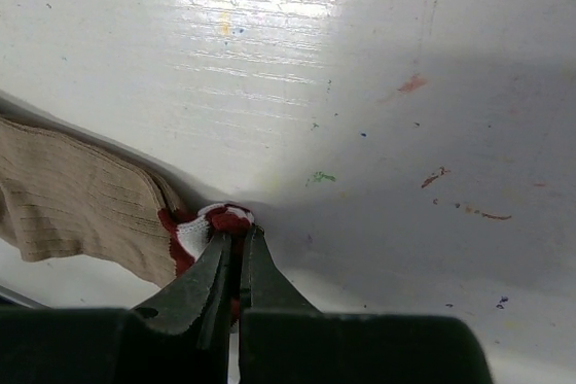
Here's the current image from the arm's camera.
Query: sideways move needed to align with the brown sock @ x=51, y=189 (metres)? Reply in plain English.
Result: The lateral shift required before the jaws line up with the brown sock @ x=51, y=189 is 0.087 m to the left.
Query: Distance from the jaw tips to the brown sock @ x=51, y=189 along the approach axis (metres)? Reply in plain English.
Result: Along where the gripper points, the separation between its tips and the brown sock @ x=51, y=189 is 0.033 m.
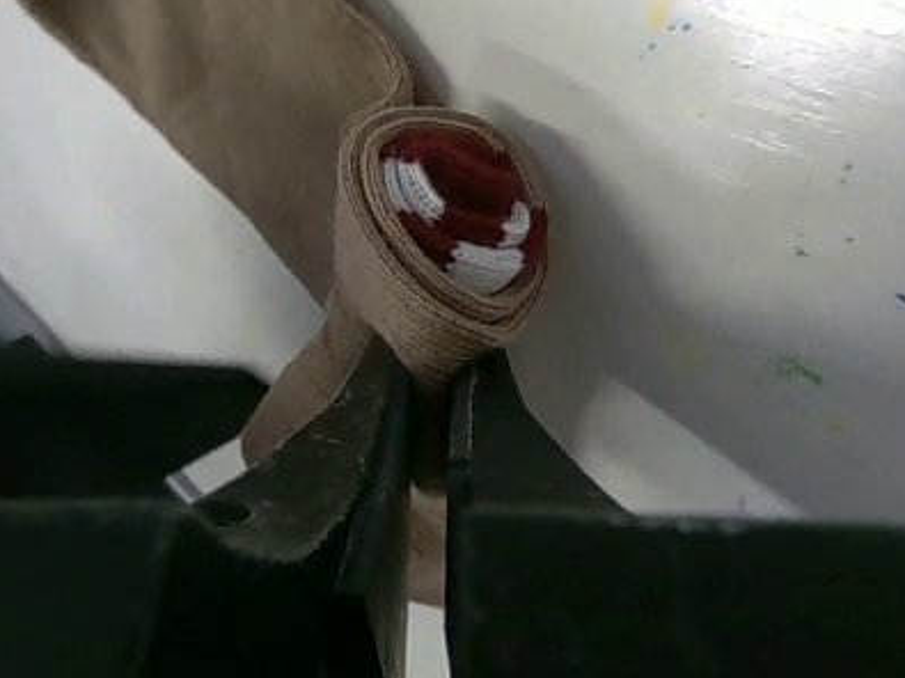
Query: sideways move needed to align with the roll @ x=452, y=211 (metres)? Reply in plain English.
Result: The lateral shift required before the jaws line up with the roll @ x=452, y=211 is 0.002 m to the right.
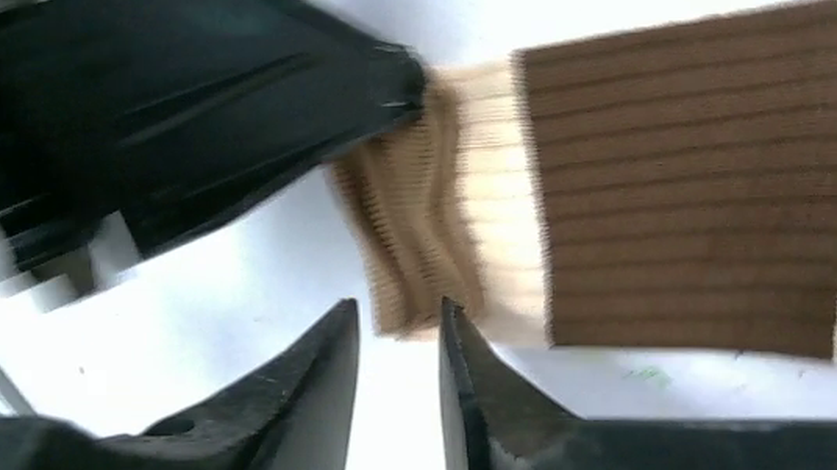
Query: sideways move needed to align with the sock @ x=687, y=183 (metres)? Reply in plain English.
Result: The lateral shift required before the jaws line up with the sock @ x=687, y=183 is 0.066 m to the right.
